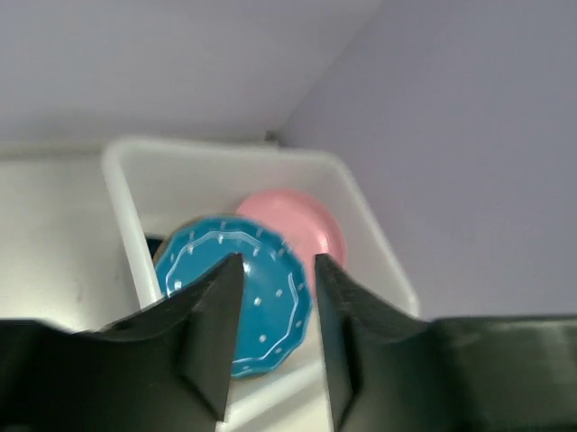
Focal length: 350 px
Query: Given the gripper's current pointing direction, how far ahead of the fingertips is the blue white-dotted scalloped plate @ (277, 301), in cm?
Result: About 12.5cm.
